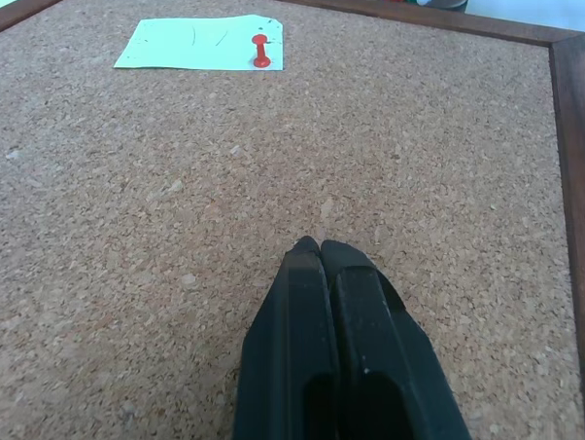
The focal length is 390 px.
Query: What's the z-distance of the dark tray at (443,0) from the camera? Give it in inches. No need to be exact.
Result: 9
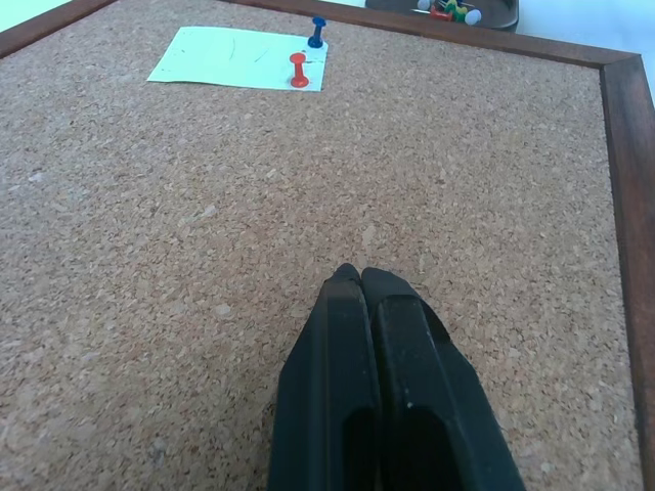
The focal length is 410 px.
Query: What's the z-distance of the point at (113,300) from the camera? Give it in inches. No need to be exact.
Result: 4
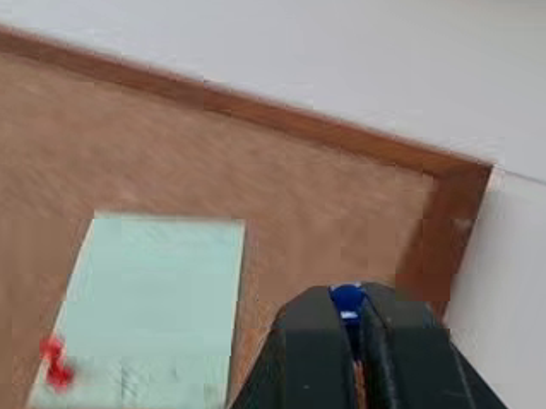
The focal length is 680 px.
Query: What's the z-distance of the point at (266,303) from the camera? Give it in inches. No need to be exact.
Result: 8
